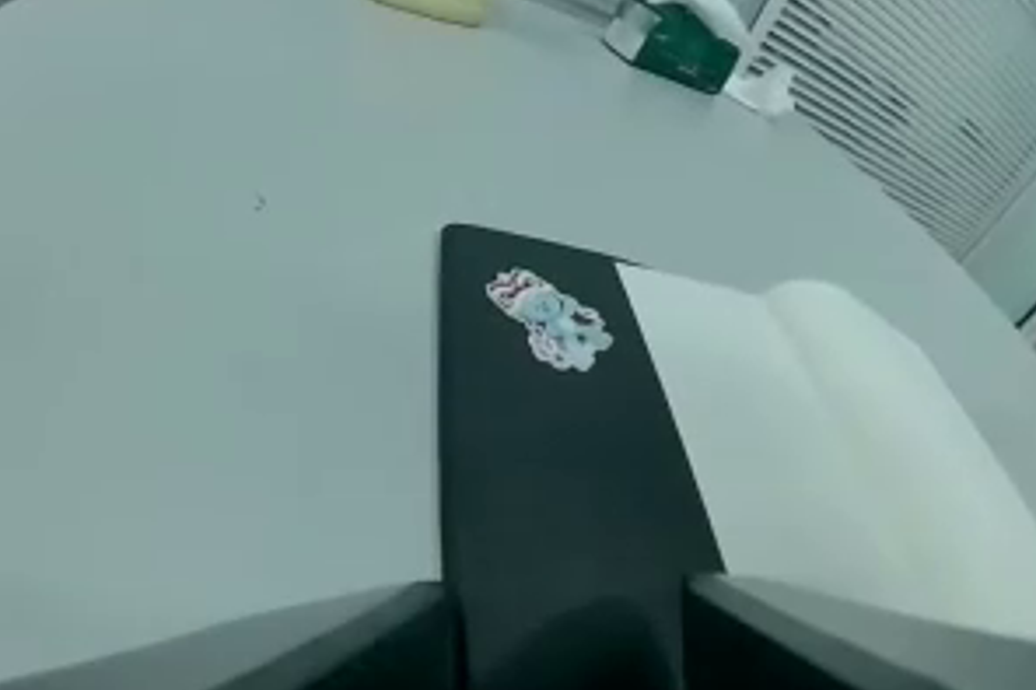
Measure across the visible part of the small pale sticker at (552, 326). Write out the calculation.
True span ≈ 4.4 cm
Edge pixels: (486, 287), (598, 353)
Span in pixels = √((598 - 486)² + (353 - 287)²) = 130 px
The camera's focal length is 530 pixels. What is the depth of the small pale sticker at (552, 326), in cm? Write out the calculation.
Depth = focal length × true span / span in pixels = 530 × 4.4 / 130 = 17.9 cm
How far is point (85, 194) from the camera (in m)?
0.140
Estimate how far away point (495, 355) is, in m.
0.156
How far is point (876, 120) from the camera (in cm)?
92.9
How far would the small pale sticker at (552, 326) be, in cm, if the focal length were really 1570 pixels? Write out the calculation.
Depth = focal length × true span / span in pixels = 1570 × 4.4 / 130 = 53.1 cm
